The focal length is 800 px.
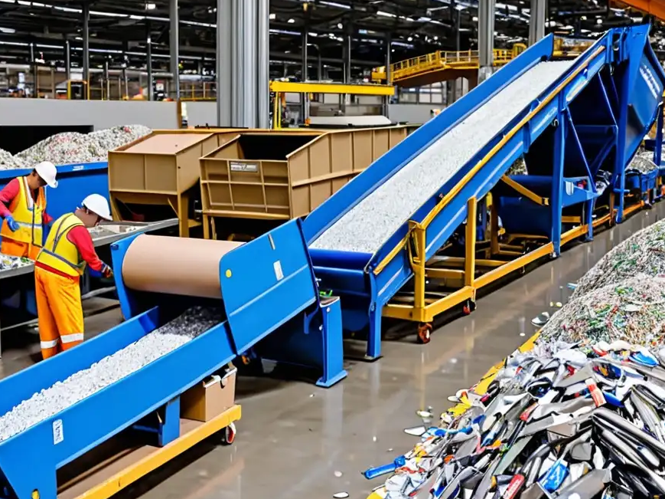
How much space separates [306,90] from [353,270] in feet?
41.9

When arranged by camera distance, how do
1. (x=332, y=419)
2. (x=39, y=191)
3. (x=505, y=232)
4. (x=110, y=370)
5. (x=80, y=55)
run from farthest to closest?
(x=80, y=55) > (x=505, y=232) > (x=39, y=191) > (x=332, y=419) > (x=110, y=370)

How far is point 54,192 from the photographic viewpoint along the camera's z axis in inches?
362

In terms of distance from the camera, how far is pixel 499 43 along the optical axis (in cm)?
4548

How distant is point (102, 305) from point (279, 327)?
3378 millimetres

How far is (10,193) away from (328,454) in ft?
12.9

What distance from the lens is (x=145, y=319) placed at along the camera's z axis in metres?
5.40

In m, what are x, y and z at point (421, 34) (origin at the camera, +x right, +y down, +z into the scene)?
(4.53, -10.94, 41.12)

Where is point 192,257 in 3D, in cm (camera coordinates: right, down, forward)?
(-92, 6, 524)

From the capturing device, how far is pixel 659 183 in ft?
57.7

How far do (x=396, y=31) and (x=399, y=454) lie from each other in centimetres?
3602

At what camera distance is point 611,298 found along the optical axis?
18.1 feet

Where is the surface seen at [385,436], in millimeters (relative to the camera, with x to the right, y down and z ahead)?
(348, 1231, 5280)

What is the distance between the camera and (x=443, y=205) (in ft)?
24.6

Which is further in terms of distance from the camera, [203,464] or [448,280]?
[448,280]

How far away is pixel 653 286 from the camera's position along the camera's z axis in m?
5.44

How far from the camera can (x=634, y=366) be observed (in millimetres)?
4219

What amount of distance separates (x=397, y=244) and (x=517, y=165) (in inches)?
264

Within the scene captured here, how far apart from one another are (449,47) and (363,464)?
1516 inches

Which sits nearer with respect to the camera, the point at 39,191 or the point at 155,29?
the point at 39,191

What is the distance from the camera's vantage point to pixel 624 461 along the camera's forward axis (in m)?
3.44

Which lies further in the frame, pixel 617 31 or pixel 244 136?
pixel 617 31

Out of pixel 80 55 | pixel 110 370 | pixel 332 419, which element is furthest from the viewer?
pixel 80 55
